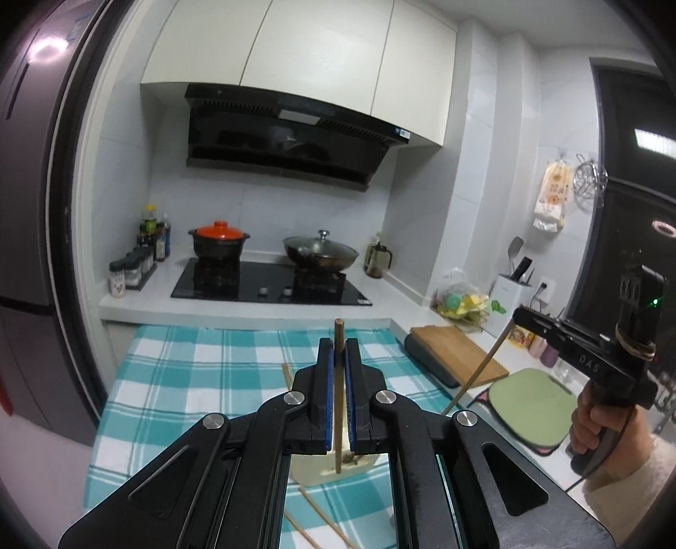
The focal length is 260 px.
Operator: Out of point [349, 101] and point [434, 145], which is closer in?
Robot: point [349, 101]
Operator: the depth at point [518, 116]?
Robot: about 759 millimetres
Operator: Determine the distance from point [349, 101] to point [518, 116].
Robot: about 752 millimetres
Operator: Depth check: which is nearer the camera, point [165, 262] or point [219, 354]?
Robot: point [219, 354]
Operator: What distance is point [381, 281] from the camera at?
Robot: about 1355 millimetres
